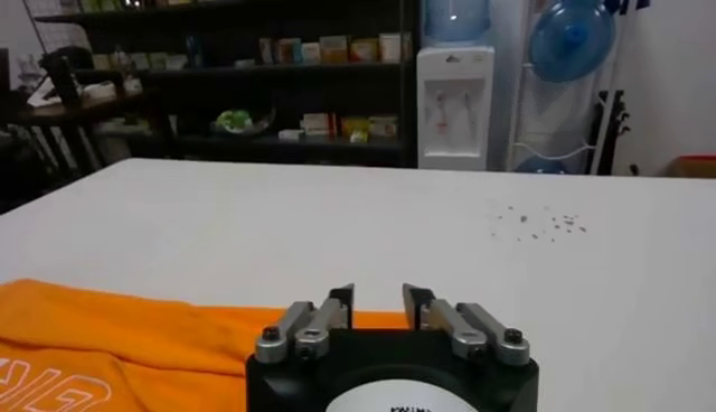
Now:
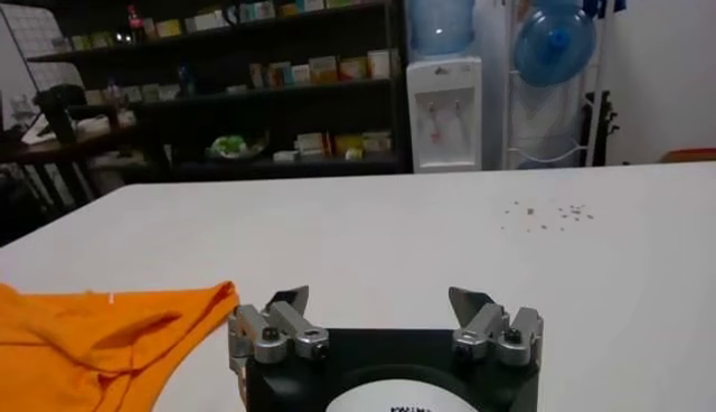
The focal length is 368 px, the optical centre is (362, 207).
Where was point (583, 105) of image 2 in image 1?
[595, 103]
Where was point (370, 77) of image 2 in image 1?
[380, 61]
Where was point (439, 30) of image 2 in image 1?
[453, 16]
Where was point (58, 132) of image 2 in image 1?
[64, 97]
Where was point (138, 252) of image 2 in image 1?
[133, 231]
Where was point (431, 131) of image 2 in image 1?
[438, 120]
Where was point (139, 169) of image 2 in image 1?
[144, 137]
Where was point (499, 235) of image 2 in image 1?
[489, 241]
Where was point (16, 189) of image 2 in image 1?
[22, 149]
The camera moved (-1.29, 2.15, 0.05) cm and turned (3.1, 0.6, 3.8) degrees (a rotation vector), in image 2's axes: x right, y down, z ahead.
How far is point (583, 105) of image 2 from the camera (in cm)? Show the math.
Match in image 1: (595, 103)
Lens distortion: small
Corrected for the turn = (595, 103) rotated by (-3.1, -0.6, -3.8) degrees = (580, 110)
Disparity in y = 110 - 105 = 5 px, too small to triangulate
Estimated depth ≈ 167.6 cm
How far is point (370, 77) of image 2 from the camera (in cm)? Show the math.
Match in image 1: (380, 61)
Lens distortion: small
Corrected for the turn = (380, 61) rotated by (-3.1, -0.6, -3.8) degrees = (367, 83)
Disparity in y = 83 - 77 = 6 px, too small to triangulate
Estimated depth ≈ 168.4 cm
